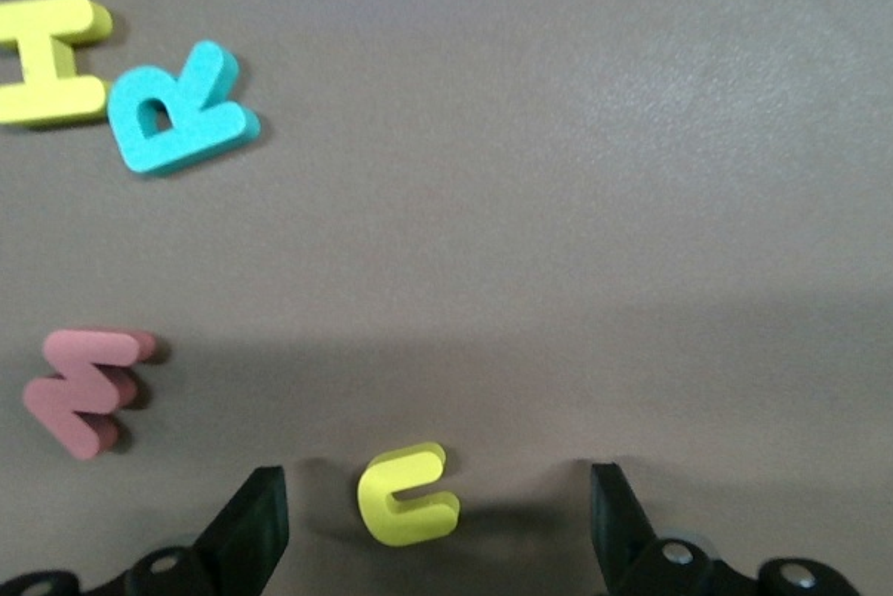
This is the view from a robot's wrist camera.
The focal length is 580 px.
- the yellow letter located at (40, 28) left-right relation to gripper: Left
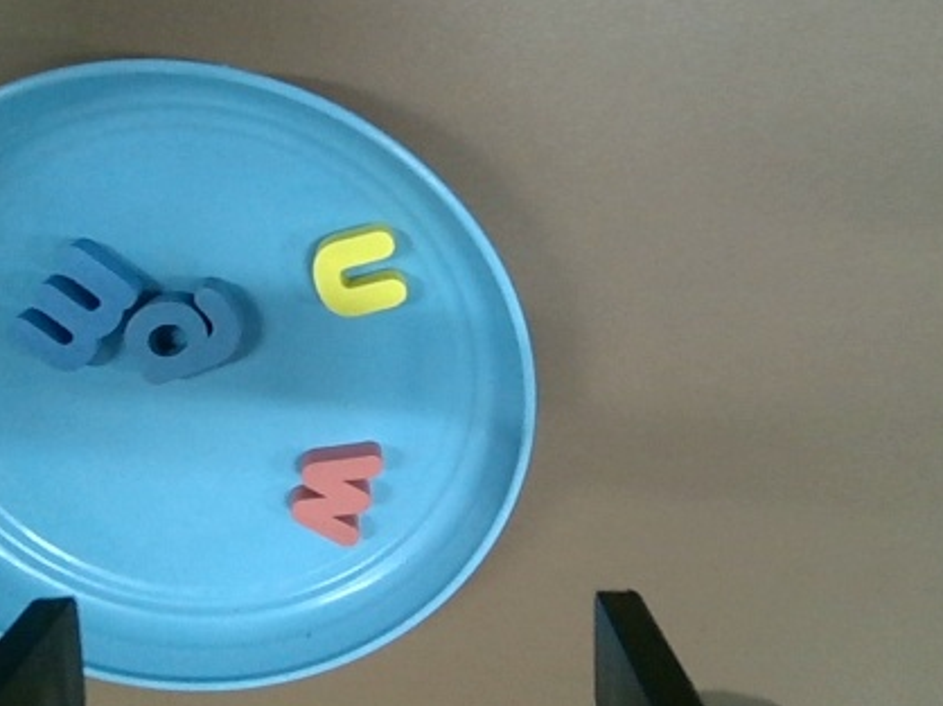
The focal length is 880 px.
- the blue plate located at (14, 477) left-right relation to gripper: Left
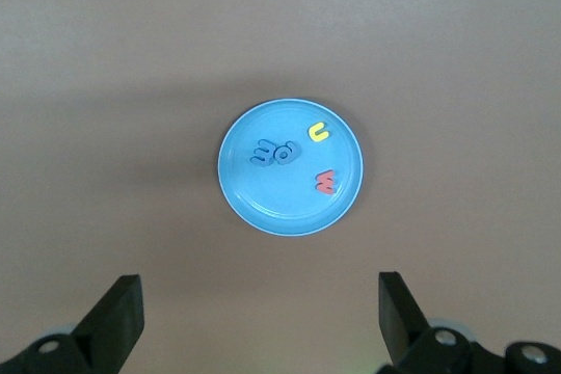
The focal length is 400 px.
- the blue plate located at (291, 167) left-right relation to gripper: Right
